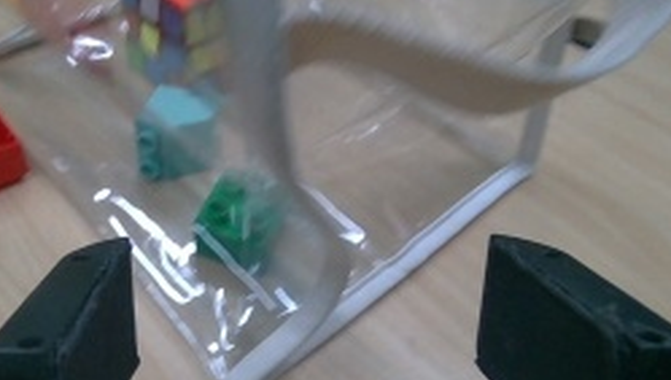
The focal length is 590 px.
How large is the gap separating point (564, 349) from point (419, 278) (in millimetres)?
177

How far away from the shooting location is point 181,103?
0.853 feet

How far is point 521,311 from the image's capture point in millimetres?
90

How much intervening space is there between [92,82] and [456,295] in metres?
0.217

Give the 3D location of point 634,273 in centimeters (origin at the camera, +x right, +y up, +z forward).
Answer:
(13.4, -3.9, 28.2)

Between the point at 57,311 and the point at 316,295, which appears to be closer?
the point at 57,311

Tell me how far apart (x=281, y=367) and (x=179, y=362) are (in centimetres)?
3.9

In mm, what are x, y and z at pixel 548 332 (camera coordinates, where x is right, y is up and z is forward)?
(29, -20, 83)

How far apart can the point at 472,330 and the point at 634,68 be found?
0.849 ft

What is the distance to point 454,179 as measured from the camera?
1.001ft

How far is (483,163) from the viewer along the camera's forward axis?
319 mm

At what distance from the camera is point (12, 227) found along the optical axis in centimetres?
23.4

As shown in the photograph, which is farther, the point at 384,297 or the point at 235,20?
the point at 384,297

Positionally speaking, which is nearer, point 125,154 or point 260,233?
point 260,233

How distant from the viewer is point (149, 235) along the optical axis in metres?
0.245

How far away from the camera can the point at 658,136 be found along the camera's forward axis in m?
0.365

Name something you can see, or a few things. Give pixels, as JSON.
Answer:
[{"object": "clear plastic bag", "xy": [443, 74]}]

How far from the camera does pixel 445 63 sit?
12.9 cm
